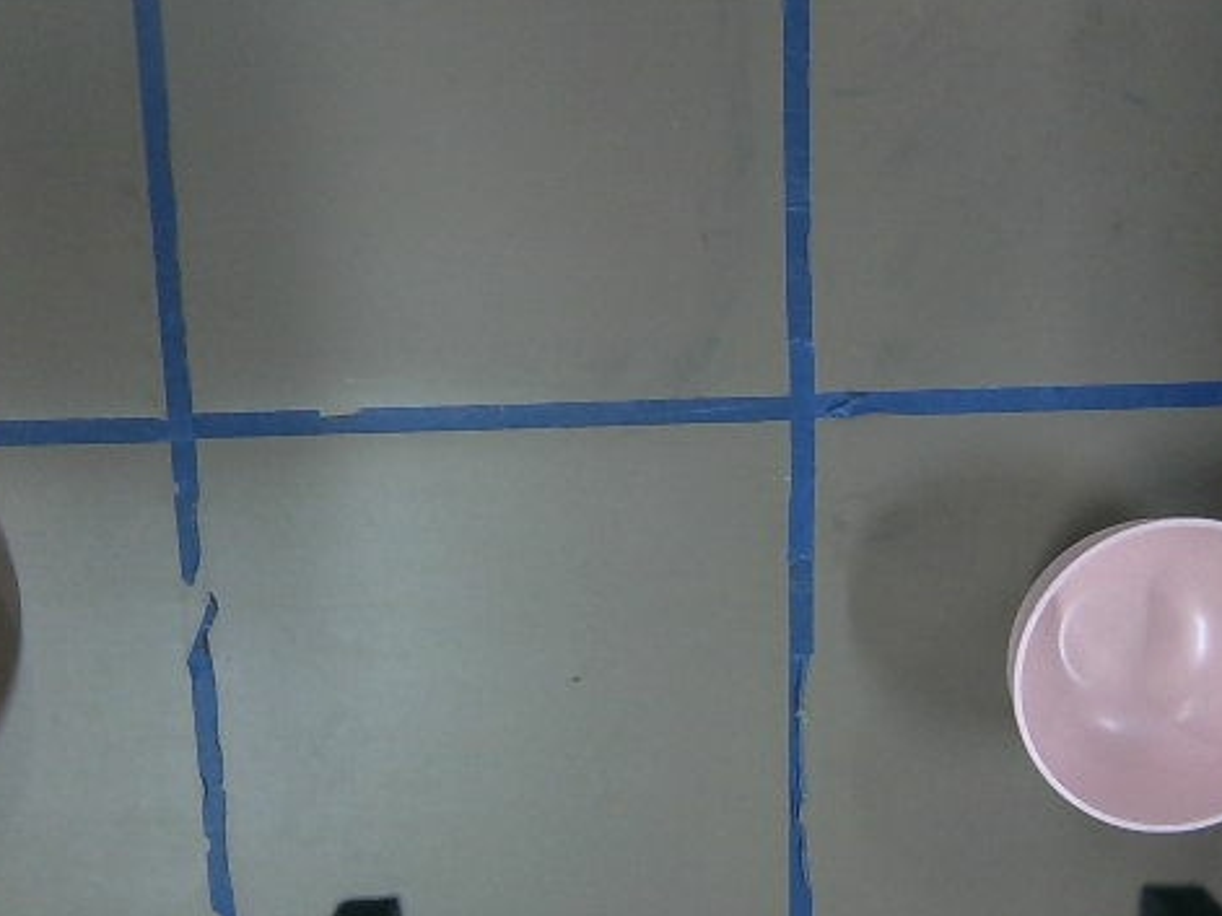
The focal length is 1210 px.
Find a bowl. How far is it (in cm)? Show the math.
Location: (1174, 652)
Edges: (1172, 520), (1172, 831)
Size in pixels = 831 - 520 = 311 px
Real size ≈ 11.8 cm
Distance = focal length × real size / size in pixels = 1210 × 11.8 / 311 = 45.9 cm
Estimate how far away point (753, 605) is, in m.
0.486
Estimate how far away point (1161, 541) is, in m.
0.466
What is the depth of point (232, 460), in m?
0.471
